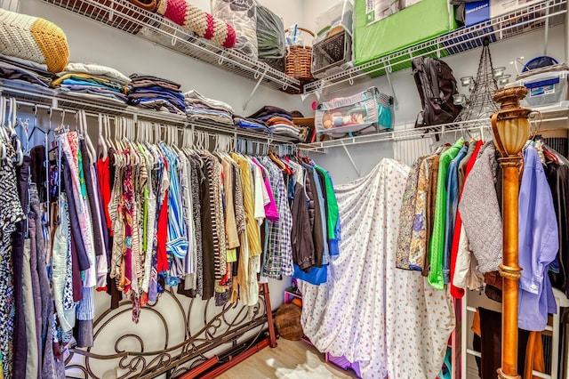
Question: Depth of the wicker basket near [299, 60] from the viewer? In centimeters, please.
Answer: 237.6

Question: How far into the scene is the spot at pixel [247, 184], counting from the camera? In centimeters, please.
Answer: 172.3

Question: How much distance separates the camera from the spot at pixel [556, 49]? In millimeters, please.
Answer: 1634

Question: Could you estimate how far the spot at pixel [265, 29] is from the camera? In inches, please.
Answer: 84.9

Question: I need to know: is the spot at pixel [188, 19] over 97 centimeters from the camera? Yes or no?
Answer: Yes.

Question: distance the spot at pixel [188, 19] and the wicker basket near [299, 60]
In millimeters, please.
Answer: 965

